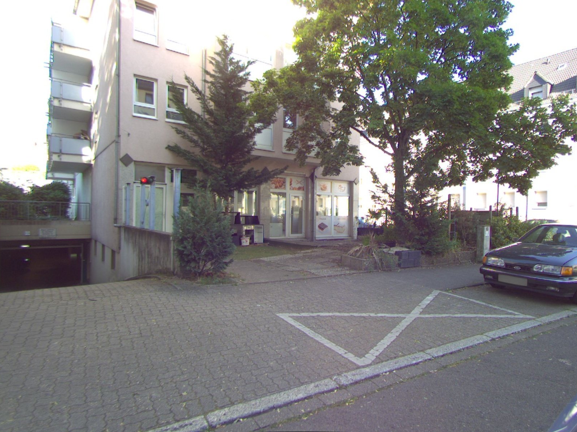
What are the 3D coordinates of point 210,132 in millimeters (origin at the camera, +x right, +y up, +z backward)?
(-3033, 3151, -14164)

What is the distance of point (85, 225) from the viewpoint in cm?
2017

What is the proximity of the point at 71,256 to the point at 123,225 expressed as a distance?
23957mm

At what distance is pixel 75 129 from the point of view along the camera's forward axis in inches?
855

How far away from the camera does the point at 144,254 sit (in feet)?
32.8

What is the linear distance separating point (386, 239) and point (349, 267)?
2.27 meters

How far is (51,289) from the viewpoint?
20753mm

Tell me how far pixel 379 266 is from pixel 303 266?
6.16 ft

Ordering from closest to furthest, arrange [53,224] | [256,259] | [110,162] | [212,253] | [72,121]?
1. [212,253]
2. [256,259]
3. [110,162]
4. [53,224]
5. [72,121]

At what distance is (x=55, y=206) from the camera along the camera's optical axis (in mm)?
21119

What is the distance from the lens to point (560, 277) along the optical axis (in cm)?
590

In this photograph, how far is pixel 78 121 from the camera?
857 inches

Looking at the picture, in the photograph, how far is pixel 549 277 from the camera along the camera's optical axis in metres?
6.05

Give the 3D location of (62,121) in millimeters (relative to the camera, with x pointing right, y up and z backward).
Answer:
(-13072, 5320, -21352)

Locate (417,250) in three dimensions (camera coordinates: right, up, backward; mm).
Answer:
(3420, -886, -9375)

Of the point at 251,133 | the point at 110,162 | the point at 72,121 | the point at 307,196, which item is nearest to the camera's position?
the point at 251,133

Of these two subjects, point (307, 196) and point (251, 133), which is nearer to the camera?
point (251, 133)

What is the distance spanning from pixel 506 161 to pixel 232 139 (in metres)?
8.93

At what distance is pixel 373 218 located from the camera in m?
18.6

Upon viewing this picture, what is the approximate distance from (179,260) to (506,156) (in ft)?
33.7

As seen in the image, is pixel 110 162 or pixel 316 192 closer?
pixel 110 162

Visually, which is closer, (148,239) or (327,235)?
(148,239)

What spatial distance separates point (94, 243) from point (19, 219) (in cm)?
359
